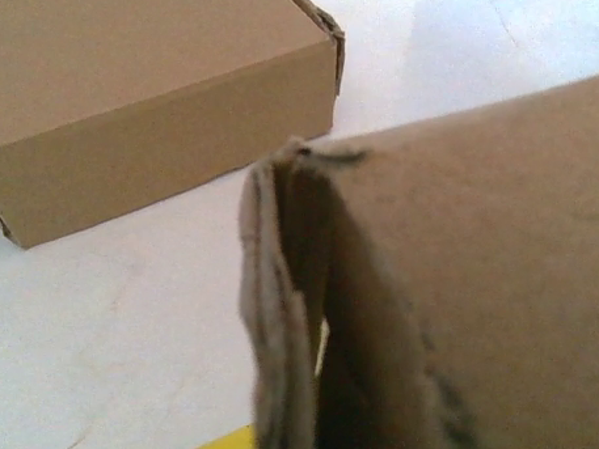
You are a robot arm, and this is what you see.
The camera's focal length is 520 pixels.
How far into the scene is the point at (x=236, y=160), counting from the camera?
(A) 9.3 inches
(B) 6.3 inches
(A)
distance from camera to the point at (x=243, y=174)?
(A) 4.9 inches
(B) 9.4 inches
(B)
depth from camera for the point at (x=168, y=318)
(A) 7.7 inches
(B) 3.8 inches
(A)
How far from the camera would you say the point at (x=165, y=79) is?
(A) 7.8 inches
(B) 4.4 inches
(A)
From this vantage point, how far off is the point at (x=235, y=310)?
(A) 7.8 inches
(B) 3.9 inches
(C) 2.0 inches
(A)
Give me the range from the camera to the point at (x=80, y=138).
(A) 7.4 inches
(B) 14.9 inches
(A)
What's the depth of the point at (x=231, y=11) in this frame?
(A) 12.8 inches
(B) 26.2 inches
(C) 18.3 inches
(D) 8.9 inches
(D)
